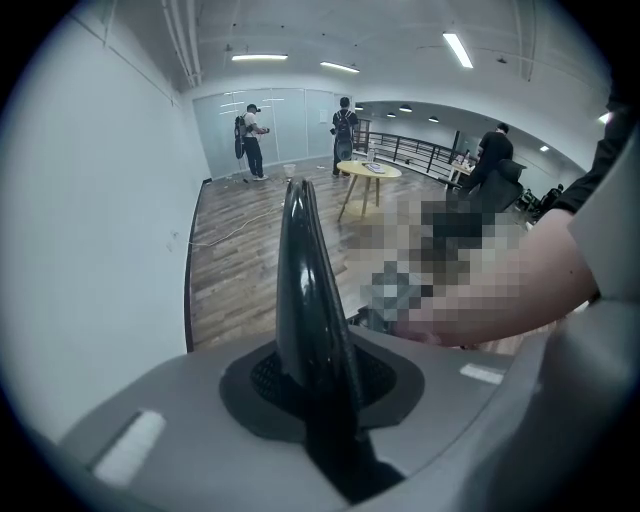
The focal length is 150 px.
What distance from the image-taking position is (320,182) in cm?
285.3

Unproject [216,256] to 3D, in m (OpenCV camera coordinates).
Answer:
(-1.070, 0.052, 1.415)

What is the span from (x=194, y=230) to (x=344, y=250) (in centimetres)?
205.8

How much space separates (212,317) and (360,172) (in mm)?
1589

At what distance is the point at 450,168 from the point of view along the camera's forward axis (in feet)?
9.726

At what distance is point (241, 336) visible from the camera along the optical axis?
2.863 feet

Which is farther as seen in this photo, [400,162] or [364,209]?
[400,162]

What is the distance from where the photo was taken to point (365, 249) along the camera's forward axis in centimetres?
145.4

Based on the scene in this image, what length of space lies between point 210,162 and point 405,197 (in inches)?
188.11

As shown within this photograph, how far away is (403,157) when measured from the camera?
3.941m

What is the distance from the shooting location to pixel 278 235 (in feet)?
5.356

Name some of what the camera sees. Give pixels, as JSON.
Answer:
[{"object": "thin black panel", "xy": [301, 270]}]

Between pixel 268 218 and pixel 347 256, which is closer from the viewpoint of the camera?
pixel 347 256

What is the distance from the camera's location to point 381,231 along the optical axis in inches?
65.13

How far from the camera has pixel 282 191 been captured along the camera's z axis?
99.83 inches

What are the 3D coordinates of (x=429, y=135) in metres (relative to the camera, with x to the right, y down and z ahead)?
(3.276, -3.435, 3.193)

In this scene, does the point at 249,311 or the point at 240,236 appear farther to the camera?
the point at 240,236

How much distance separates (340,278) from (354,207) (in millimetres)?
774
